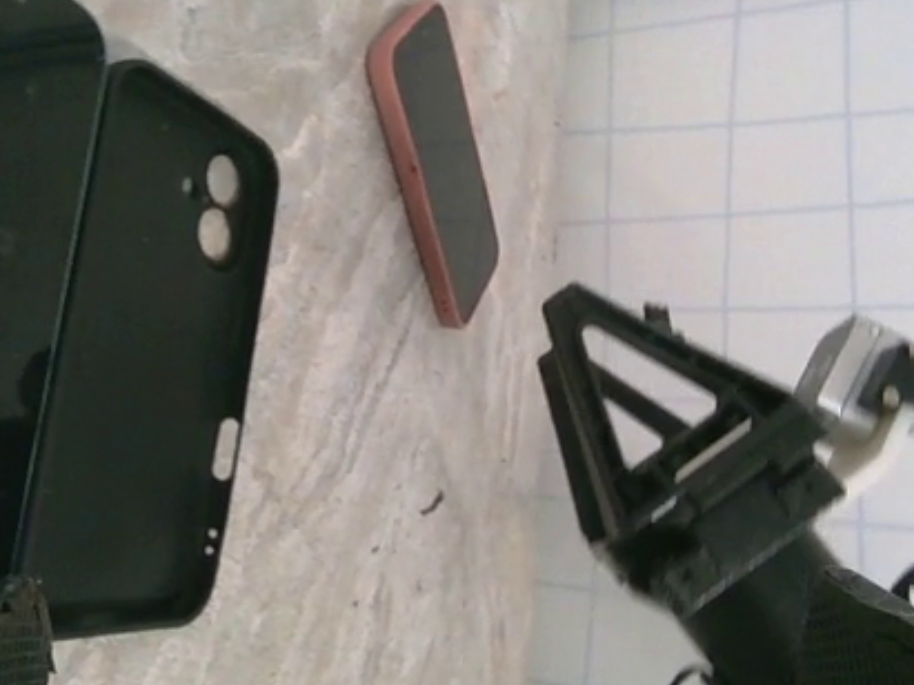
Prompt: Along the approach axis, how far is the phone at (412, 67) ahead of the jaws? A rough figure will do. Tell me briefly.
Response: 32 centimetres from the fingertips.

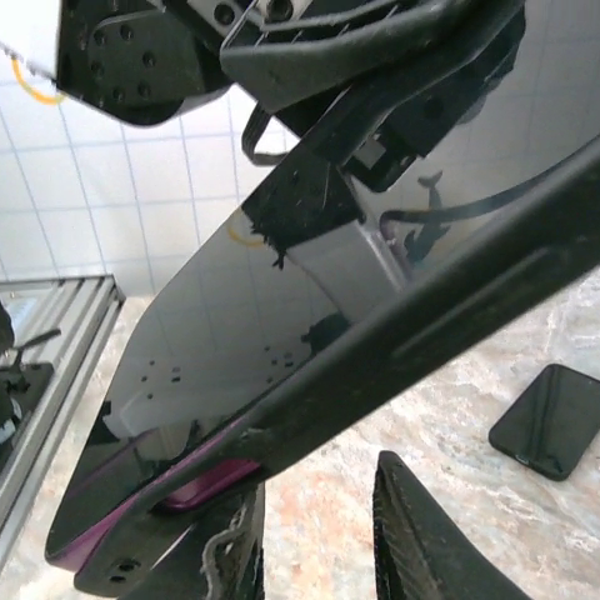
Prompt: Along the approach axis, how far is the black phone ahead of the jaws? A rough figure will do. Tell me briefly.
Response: 29 centimetres from the fingertips.

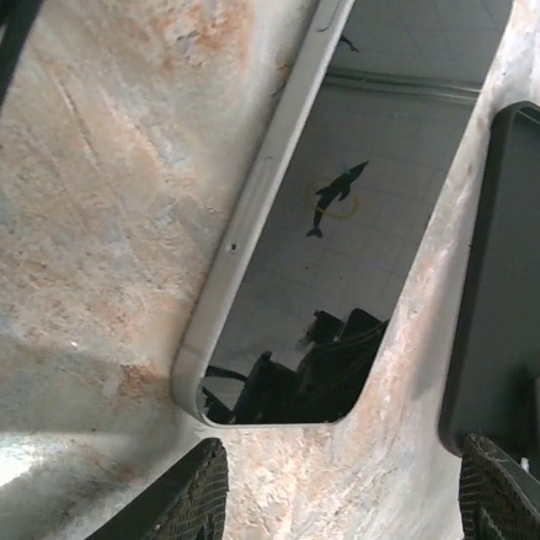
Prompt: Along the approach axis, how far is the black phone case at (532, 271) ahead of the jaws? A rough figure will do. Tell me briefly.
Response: 13 centimetres from the fingertips.

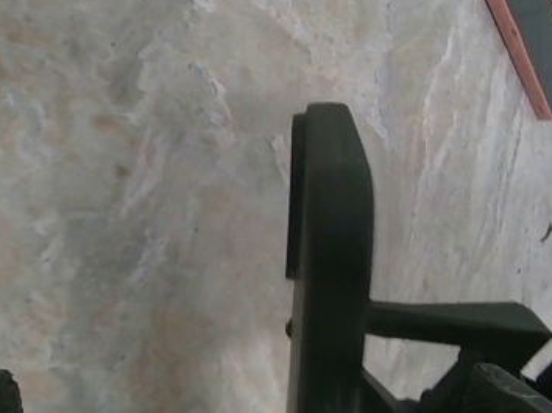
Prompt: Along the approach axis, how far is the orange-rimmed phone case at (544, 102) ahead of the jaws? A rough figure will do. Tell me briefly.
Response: 36 centimetres from the fingertips.

